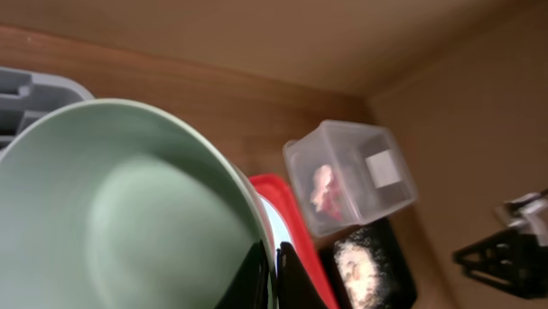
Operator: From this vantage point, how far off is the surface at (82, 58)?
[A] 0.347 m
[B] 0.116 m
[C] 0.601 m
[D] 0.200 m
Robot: A
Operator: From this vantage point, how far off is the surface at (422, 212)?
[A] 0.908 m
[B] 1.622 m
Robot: A
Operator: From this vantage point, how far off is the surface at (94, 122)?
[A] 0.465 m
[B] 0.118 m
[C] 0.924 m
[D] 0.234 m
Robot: B
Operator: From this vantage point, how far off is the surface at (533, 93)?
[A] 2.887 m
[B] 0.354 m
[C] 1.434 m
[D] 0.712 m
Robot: D
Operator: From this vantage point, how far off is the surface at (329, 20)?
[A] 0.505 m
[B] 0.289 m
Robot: A
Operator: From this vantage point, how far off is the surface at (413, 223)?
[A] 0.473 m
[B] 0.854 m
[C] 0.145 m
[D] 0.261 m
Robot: B
